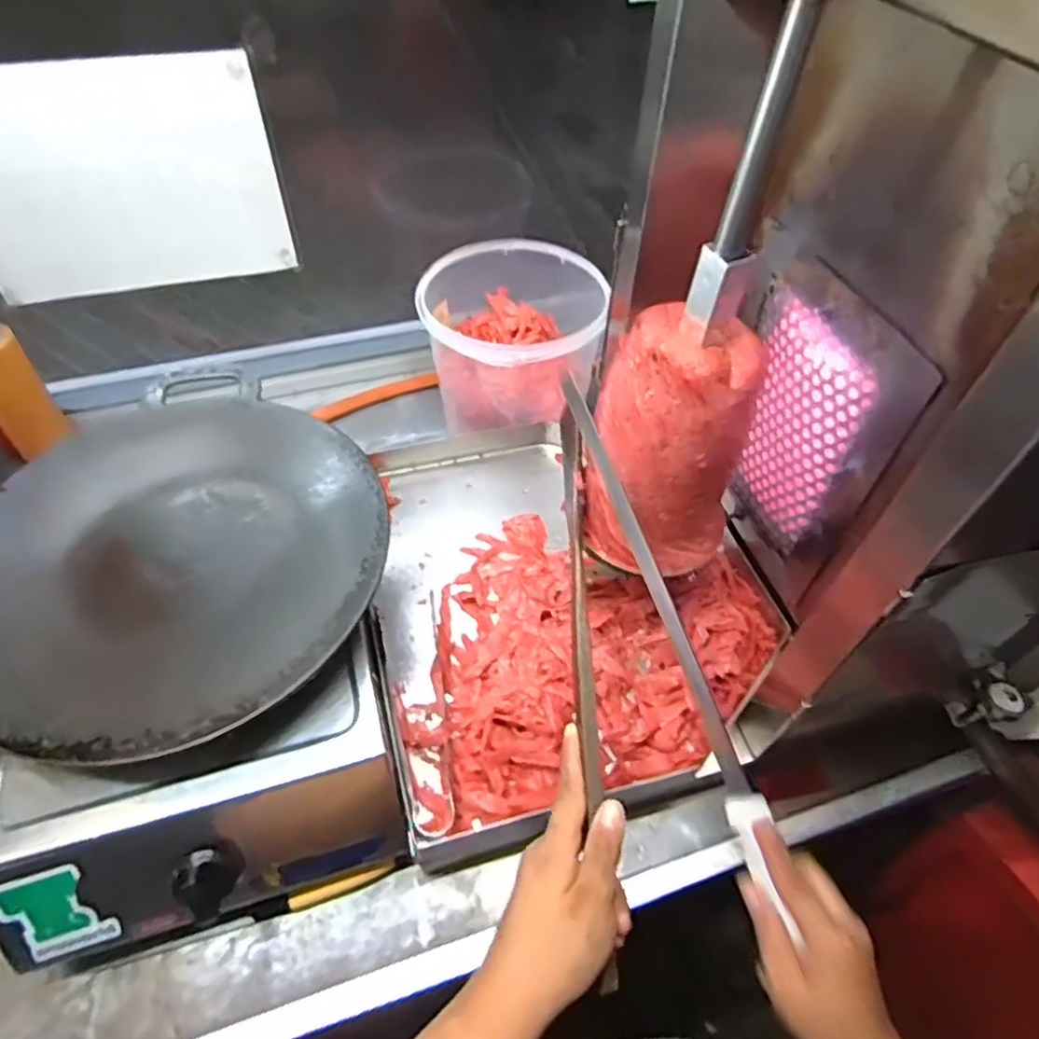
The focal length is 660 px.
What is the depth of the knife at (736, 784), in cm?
49.9
